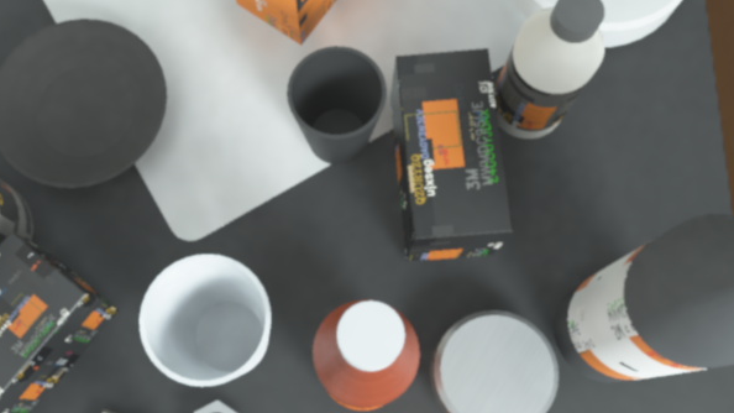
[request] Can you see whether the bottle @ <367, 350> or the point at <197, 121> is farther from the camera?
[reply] The point at <197, 121>
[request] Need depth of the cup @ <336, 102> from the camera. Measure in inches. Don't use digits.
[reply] Twenty-four inches
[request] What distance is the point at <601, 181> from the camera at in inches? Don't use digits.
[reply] Twenty-four inches
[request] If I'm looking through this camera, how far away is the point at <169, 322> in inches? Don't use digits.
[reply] Twenty inches
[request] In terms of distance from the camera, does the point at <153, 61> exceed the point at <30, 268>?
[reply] Yes
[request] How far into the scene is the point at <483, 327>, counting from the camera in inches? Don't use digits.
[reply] Twenty-one inches
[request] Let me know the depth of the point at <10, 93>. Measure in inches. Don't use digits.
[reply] Twenty-four inches
